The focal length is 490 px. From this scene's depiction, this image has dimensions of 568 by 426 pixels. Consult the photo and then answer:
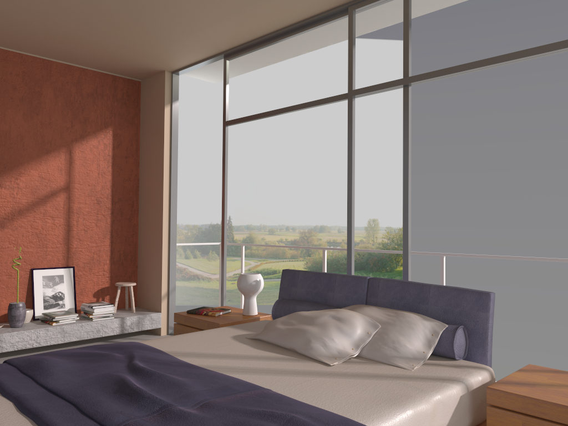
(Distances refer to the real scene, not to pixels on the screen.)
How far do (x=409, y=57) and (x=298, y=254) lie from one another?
19.6m

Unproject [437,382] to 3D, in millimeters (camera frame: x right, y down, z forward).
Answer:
(725, 801, 2325)

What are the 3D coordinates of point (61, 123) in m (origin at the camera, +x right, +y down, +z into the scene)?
(-2.53, -1.01, 5.59)

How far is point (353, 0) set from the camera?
158 inches

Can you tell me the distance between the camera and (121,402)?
193 cm

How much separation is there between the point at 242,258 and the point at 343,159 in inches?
700

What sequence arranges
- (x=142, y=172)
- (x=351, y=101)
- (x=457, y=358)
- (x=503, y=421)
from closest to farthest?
(x=503, y=421) < (x=457, y=358) < (x=351, y=101) < (x=142, y=172)

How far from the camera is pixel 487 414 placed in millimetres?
2276

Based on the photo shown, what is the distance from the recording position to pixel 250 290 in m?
4.00

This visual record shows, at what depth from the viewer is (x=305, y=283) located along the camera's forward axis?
148 inches

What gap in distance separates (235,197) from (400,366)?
20.5 meters

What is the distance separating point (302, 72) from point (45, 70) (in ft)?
61.8

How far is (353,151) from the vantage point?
402cm

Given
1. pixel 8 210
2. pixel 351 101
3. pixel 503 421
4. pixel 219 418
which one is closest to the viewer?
pixel 219 418

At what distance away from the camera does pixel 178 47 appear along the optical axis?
16.8 feet

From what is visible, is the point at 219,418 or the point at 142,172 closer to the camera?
the point at 219,418

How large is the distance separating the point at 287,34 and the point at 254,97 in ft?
61.7

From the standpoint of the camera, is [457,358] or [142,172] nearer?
[457,358]

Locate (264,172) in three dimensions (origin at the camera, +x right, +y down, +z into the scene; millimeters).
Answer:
(-919, -1878, 22967)

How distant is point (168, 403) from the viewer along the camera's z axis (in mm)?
1852

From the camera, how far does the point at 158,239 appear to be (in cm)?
590

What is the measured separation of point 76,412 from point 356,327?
1.55 metres

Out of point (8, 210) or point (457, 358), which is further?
point (8, 210)
